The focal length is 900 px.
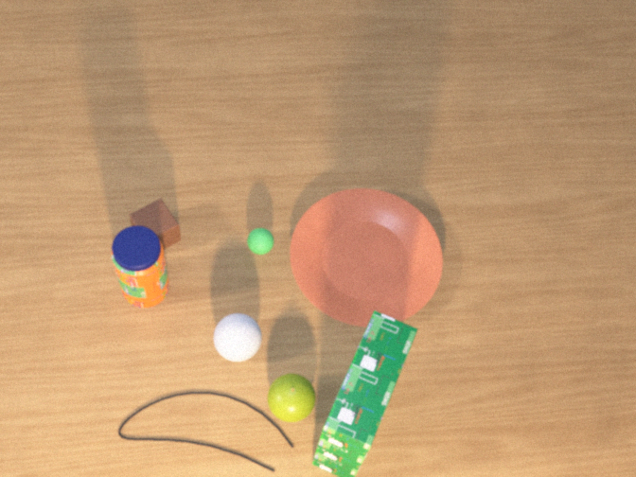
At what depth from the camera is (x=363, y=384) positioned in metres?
1.063

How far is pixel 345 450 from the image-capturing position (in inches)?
42.91

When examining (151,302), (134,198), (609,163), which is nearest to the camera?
(151,302)

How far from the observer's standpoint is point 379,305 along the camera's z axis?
1320 millimetres

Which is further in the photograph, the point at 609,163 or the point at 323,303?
the point at 609,163

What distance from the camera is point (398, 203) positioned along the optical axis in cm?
138.8

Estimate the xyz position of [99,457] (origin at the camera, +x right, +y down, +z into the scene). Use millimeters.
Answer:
(-290, 291, 1200)

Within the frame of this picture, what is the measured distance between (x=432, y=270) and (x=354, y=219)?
5.69 inches

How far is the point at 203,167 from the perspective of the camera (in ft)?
4.632

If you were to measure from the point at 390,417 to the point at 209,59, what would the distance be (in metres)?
0.668

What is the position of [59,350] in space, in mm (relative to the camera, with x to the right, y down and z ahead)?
(-361, 156, 1262)

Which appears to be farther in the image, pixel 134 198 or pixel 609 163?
pixel 609 163

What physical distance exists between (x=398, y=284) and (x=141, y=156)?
0.449m

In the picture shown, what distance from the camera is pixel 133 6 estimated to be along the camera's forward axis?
1.544 m

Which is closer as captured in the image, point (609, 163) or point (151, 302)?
point (151, 302)

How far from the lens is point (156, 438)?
121.4cm

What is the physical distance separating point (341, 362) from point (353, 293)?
0.108 metres

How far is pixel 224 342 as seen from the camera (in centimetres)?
122.5

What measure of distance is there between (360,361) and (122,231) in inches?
14.51

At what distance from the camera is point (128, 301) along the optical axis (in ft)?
4.238

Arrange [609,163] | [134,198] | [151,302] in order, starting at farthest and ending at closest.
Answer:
[609,163]
[134,198]
[151,302]

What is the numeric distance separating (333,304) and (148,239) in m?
0.288

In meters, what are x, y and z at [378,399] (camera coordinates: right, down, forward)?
(0.071, 0.190, 1.056)
